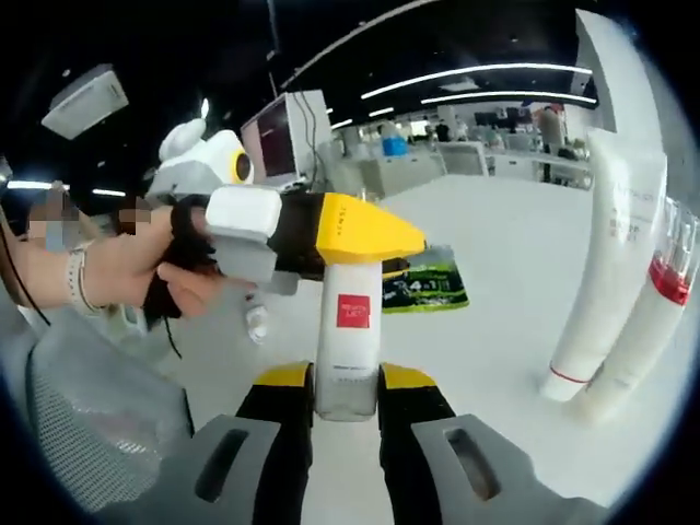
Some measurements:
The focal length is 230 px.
Say the depth of pixel (337, 173). (in m) Answer in a sentence.
It's 3.57m away.
Find which of pixel (276, 444) and pixel (349, 455) lies farther from the camera. Answer in a sentence.
Pixel (349, 455) is farther.
How long would a straight line from pixel (349, 455) to pixel (353, 120) be (m)? Tell me briefly.
5.42m or so.
Which one is more distant from the lens: pixel (353, 120) or pixel (340, 287)? Answer in a sentence.
It would be pixel (353, 120).
What depth does the camera see pixel (296, 125) at (m)? Answer in a sentence.
The camera is 3.86m from pixel (296, 125).
